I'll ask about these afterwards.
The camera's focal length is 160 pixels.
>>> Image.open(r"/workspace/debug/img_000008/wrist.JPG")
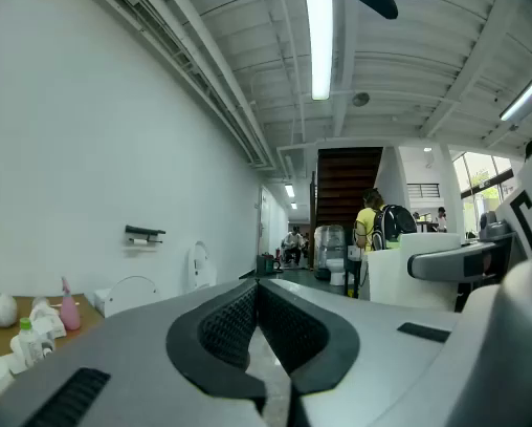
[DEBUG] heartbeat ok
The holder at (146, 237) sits 103cm from the camera.
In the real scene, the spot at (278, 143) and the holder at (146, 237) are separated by 281cm, point to point.
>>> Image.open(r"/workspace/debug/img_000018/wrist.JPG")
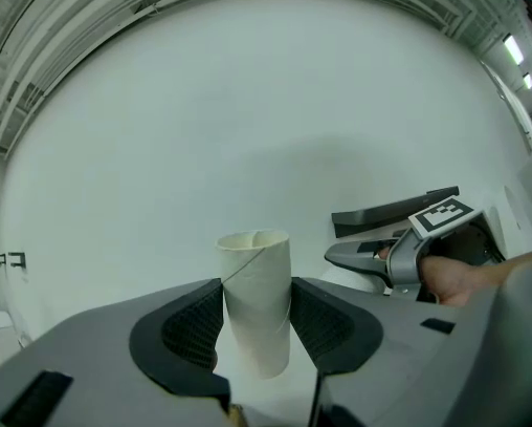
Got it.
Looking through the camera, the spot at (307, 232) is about 31cm away.
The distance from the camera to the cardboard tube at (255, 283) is 8cm.
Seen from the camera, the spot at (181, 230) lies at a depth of 32cm.
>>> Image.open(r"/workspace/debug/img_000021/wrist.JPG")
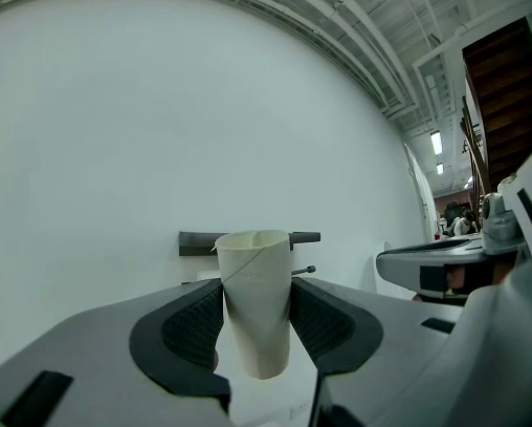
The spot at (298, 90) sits 62cm from the camera.
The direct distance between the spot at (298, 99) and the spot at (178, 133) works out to 56cm.
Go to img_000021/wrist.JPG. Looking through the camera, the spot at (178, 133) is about 32cm away.
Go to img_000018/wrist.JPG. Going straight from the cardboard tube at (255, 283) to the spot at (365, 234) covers 31cm.
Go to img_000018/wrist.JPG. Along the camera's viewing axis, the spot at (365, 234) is 30cm out.
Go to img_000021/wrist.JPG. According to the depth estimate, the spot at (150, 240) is 26cm from the camera.
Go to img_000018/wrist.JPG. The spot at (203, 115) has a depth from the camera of 36cm.
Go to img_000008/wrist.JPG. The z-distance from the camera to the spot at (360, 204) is 356cm.
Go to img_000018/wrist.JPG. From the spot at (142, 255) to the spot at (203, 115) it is 39cm.
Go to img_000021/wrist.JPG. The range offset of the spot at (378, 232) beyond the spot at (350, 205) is 13cm.
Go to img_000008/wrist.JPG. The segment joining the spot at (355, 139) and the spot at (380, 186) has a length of 141cm.
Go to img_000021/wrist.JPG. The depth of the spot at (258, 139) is 44cm.
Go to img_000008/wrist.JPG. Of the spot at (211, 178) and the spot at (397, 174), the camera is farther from the spot at (397, 174).
